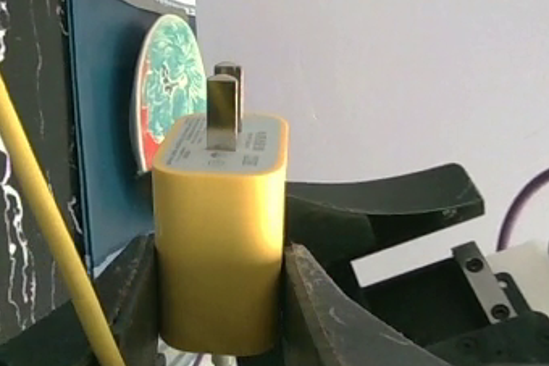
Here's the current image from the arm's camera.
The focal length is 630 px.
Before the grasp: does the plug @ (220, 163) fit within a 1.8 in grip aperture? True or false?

true

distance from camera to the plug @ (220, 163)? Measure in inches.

4.9 in

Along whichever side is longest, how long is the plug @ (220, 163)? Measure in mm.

61 mm

